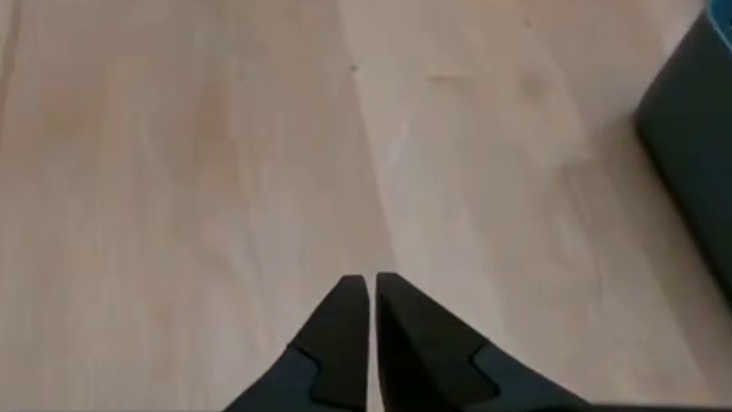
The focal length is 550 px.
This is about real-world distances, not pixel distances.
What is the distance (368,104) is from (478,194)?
0.08 m

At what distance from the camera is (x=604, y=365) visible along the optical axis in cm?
27.0

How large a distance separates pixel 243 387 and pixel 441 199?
0.459 feet

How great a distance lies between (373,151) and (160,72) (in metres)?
0.13

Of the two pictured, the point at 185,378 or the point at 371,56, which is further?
the point at 371,56

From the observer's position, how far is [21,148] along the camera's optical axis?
0.25m

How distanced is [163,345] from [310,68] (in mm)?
178

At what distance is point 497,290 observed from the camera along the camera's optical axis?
0.905ft

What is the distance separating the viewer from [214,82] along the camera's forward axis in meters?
0.30

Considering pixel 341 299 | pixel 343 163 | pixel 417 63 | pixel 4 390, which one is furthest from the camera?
pixel 417 63

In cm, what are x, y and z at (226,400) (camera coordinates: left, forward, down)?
(5.7, 21.8, 7.9)

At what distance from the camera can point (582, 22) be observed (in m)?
0.40

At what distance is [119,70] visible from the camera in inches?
11.26

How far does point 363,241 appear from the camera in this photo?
0.27m

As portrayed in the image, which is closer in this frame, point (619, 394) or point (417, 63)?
point (619, 394)

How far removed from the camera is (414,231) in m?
0.28

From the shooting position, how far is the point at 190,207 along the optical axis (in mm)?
256

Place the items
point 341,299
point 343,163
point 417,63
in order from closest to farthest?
point 341,299
point 343,163
point 417,63

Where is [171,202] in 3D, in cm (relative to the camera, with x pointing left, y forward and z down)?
(9.3, 25.5, -0.2)

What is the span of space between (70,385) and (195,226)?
0.281ft

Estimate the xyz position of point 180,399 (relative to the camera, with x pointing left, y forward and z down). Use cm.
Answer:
(7.5, 21.4, 7.8)

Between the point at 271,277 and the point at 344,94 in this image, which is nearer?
the point at 271,277

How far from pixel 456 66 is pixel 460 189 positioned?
0.09m
